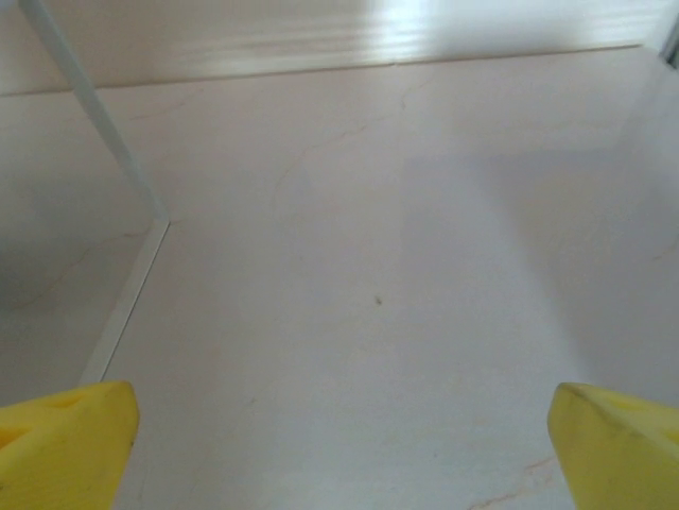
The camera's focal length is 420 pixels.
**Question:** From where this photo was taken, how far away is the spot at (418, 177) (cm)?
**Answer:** Looks like 31.0 centimetres.

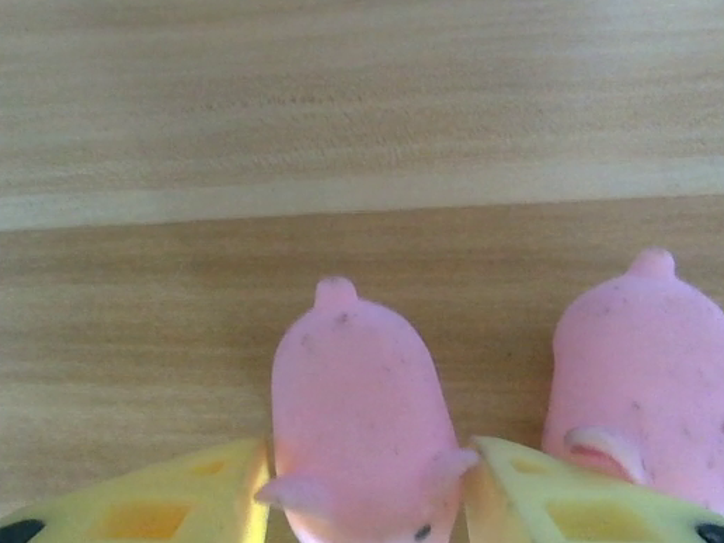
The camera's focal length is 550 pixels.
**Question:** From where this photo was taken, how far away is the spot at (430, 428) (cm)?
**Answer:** Looks like 8.4 centimetres.

